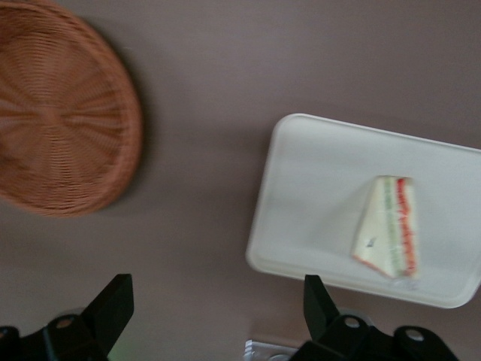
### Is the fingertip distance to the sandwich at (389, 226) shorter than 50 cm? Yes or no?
Yes

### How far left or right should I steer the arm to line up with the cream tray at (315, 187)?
Right: 12.4 cm

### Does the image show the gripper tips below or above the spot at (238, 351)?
Above

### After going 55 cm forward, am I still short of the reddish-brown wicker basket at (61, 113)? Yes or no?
No

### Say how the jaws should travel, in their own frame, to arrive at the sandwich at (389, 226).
Right: 22.0 cm, down: 4.8 cm, forward: 23.9 cm

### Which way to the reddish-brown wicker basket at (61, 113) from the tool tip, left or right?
Left

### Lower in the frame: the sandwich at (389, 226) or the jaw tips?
The jaw tips

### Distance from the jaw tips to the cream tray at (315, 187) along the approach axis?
About 28.3 cm

